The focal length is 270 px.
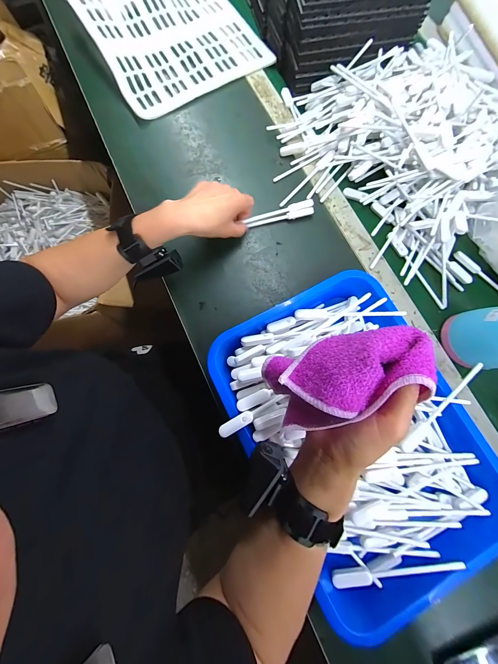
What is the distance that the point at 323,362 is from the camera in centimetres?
24.5

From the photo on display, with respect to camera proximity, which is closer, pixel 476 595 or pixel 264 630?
pixel 264 630

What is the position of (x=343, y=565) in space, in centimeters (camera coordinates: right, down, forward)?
(11.1, 27.1, 37.0)

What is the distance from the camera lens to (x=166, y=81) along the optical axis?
45.2 cm

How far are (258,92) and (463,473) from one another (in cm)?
69.5

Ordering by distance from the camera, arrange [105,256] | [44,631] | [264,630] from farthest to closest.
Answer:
1. [105,256]
2. [264,630]
3. [44,631]

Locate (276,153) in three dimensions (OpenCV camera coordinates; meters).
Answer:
(0.046, -0.324, 0.450)

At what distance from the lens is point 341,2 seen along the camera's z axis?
0.339m

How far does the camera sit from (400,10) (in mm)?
362

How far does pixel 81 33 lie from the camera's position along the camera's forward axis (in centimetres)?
44.6

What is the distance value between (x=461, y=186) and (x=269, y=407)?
0.438m

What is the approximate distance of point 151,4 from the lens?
0.451 metres

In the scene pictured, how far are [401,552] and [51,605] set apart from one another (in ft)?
1.170

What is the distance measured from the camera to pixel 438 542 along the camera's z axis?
367 millimetres

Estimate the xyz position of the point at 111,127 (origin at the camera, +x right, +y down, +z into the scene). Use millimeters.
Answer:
(-251, -378, 442)

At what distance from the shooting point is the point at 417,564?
1.177 feet

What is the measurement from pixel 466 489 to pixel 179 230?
48.7 cm

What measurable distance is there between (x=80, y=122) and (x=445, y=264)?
47.10 inches

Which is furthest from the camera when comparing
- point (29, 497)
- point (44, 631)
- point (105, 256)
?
point (105, 256)

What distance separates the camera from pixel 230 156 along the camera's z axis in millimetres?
448

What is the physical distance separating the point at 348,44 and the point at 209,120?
25.4cm

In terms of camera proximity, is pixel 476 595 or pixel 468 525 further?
pixel 476 595
